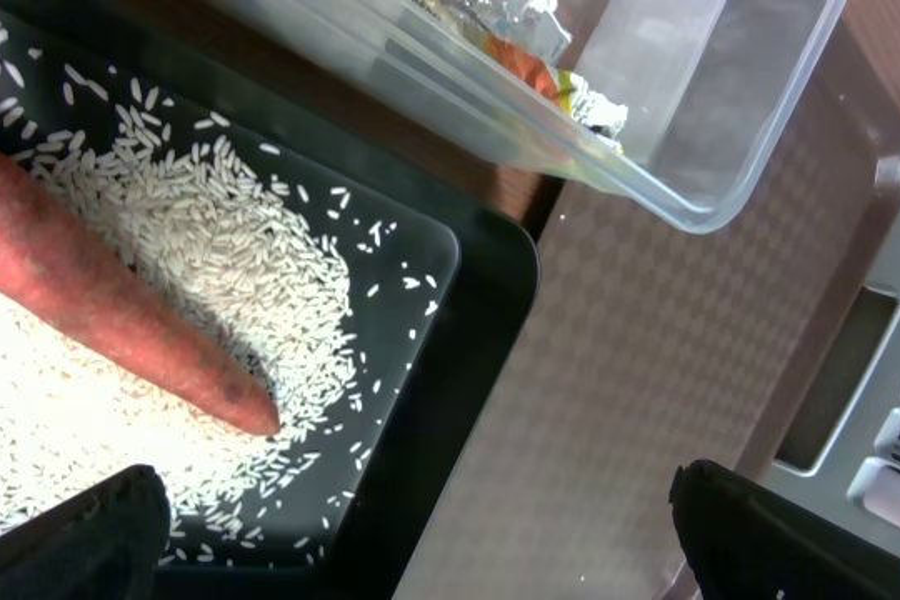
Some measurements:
fingertip-to-carrot near x=77, y=285 distance: 11 cm.
